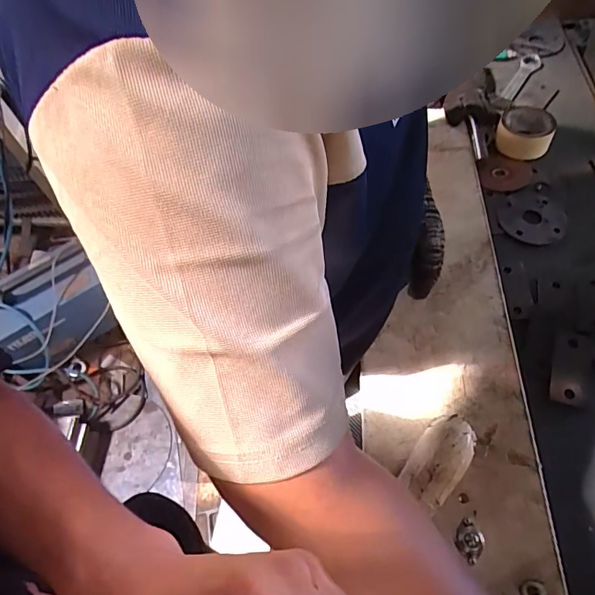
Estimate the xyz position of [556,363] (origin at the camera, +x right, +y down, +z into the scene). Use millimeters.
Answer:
(349, 89, 636)

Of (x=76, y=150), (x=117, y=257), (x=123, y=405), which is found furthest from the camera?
(x=123, y=405)

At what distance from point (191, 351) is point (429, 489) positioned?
41.2 centimetres

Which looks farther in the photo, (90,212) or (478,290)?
(478,290)

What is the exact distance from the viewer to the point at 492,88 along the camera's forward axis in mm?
954

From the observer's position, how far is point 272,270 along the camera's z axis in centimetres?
22.8

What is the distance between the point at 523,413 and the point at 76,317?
55.54 inches

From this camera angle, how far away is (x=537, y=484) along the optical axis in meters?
0.561

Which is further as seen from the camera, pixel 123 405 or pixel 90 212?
pixel 123 405

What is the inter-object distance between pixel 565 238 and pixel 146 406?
4.318 ft

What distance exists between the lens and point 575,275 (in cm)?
72.1

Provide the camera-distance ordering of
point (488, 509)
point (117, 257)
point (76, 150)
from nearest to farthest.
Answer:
1. point (76, 150)
2. point (117, 257)
3. point (488, 509)

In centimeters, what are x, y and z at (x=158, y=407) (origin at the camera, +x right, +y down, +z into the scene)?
(-45.8, 36.4, 156.1)

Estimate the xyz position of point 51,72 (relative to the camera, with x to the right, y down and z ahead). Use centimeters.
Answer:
(-11.0, -10.1, 21.2)

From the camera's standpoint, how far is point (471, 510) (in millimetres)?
549

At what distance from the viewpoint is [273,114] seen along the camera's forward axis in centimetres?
32.0

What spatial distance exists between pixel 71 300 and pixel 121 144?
1.492 metres

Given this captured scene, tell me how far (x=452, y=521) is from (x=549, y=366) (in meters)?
0.248

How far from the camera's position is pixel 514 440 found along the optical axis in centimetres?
58.5

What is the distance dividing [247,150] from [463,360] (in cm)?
51.8

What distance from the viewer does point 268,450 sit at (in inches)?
9.98

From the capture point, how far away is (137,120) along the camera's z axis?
194 mm

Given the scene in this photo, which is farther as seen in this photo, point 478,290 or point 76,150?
point 478,290
